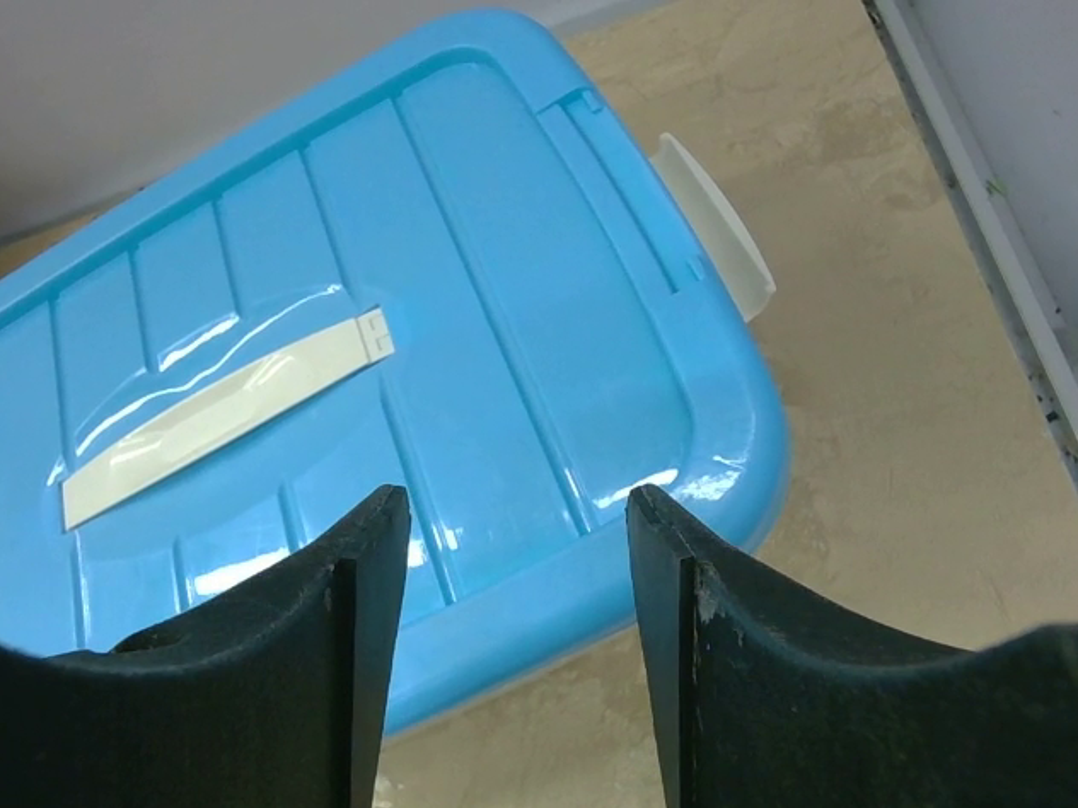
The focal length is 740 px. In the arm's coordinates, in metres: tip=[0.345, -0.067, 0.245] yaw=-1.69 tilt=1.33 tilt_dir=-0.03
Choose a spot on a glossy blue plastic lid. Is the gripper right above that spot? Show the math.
Glossy blue plastic lid: at (444, 195)
Spot straight below the gripper: (576, 546)
Error right in the picture ≈ -0.042 m
Error up in the picture ≈ 0.124 m
Picture right, in the arm's axes = (cos(yaw), sin(yaw)) = (cos(-1.69), sin(-1.69)) = (-0.119, -0.993)
Picture up, in the arm's axes = (-sin(yaw), cos(yaw)) = (0.993, -0.119)
Move = error right × picture right + error up × picture up = -0.042 × (-0.119, -0.993) + 0.124 × (0.993, -0.119) = (0.128, 0.027) m
New position = tip + move = (0.345, -0.067) + (0.128, 0.027) = (0.473, -0.040) m
Distance to move = √(0.128² + 0.027²) = 0.131 m
Lined up (within 0.02 m)? 0.131 ≥ 0.02, so no
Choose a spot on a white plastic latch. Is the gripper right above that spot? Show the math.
White plastic latch: at (710, 213)
Spot straight below the gripper: (576, 546)
Error right in the picture ≈ 0.042 m
Error up in the picture ≈ 0.111 m
Picture right, in the arm's axes = (cos(yaw), sin(yaw)) = (cos(-1.69), sin(-1.69)) = (-0.119, -0.993)
Picture up, in the arm's axes = (-sin(yaw), cos(yaw)) = (0.993, -0.119)
Move = error right × picture right + error up × picture up = 0.042 × (-0.119, -0.993) + 0.111 × (0.993, -0.119) = (0.105, -0.055) m
New position = tip + move = (0.345, -0.067) + (0.105, -0.055) = (0.450, -0.122) m
Distance to move = √(0.105² + (-0.055)²) = 0.119 m
Lined up (within 0.02 m)? 0.119 ≥ 0.02, so no
